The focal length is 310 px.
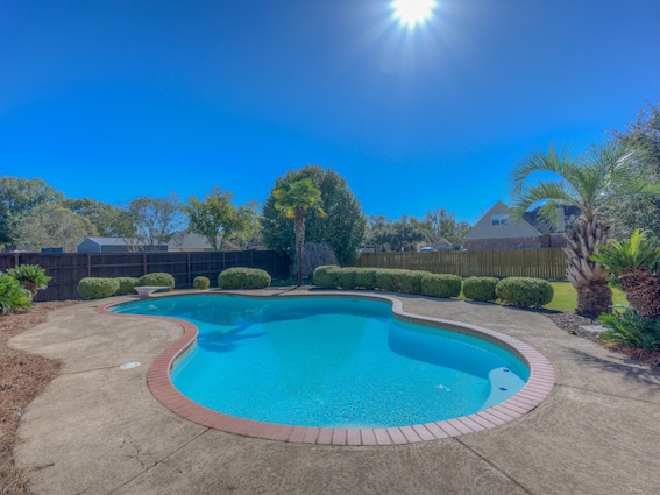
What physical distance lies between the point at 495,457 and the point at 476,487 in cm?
48

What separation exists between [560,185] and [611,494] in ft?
25.4

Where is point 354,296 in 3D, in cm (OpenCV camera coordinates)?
(99, 203, 1275)

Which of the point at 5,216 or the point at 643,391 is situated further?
the point at 5,216

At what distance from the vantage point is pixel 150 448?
2.54 metres

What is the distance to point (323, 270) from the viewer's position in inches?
612

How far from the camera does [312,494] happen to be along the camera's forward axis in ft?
6.58

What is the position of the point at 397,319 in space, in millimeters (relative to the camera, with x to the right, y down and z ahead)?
(1974, 2135, 9123)

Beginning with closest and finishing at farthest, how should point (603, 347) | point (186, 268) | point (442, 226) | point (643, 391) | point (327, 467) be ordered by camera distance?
1. point (327, 467)
2. point (643, 391)
3. point (603, 347)
4. point (186, 268)
5. point (442, 226)

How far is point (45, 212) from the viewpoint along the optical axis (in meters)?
33.3

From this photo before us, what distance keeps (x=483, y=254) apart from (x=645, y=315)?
13.8 m

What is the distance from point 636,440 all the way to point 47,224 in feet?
146

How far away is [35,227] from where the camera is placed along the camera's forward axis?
3087 centimetres

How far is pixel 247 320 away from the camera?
1009 cm

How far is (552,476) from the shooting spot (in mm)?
2214

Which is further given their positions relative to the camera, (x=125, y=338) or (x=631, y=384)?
(x=125, y=338)

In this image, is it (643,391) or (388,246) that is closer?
(643,391)

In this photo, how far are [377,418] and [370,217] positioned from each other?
58.5 meters

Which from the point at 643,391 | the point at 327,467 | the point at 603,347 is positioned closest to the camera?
the point at 327,467

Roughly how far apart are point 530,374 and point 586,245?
5064mm

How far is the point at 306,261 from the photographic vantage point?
20.3 meters

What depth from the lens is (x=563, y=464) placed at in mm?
2369

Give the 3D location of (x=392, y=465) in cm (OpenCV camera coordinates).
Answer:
(47, 166, 235)
